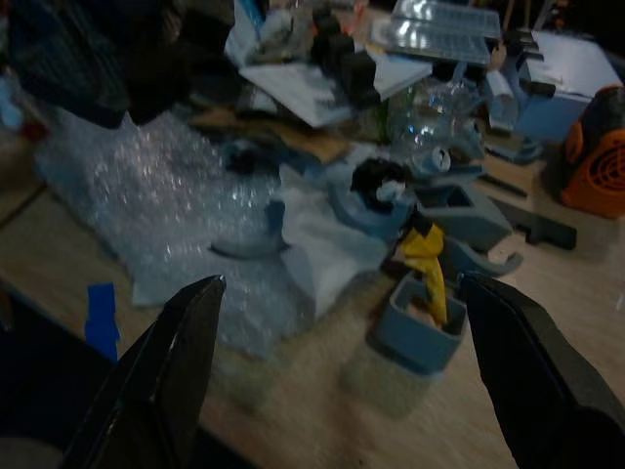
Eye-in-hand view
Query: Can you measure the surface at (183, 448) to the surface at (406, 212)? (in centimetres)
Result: Around 19.6 centimetres, point to point.
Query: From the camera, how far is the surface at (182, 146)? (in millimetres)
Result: I'd say 304 millimetres.
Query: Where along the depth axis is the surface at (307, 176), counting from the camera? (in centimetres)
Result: Depth: 27.9 centimetres.
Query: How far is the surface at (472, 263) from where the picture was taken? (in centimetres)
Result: It's about 26.9 centimetres away.
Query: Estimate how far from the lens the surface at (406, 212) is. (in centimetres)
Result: 24.4 centimetres.
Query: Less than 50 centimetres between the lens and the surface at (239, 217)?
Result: Yep.
